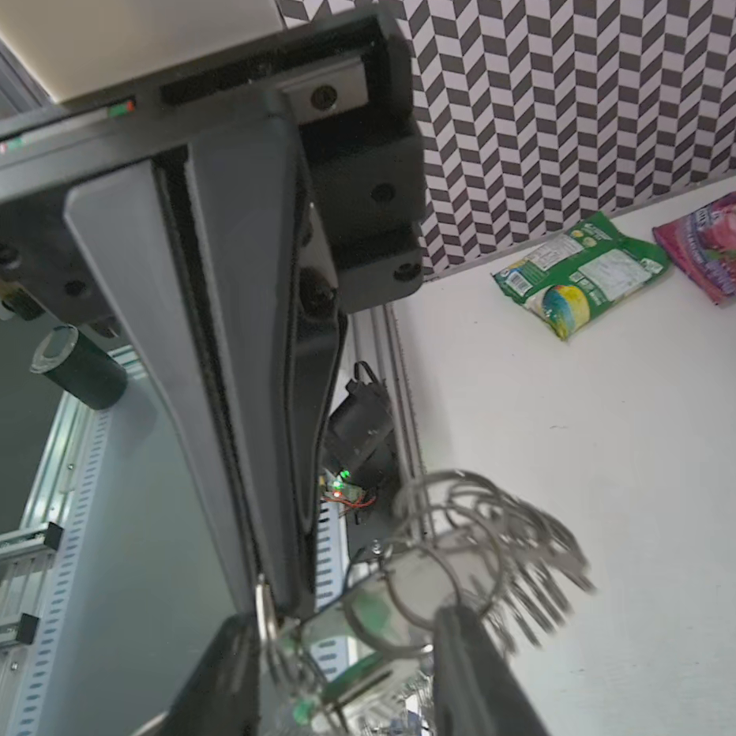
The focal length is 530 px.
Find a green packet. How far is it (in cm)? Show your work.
Location: (578, 272)
Endpoints: (526, 309), (630, 238)
Size in pixels = sqrt((630 - 526)**2 + (309 - 238)**2) = 126 px
Actual size ~ 15.0 cm
Distance = focal length * actual size / size in pixels = 530 * 15.0 / 126 = 63.1 cm
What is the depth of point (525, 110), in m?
0.605
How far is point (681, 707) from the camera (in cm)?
39.8
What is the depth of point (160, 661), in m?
0.567
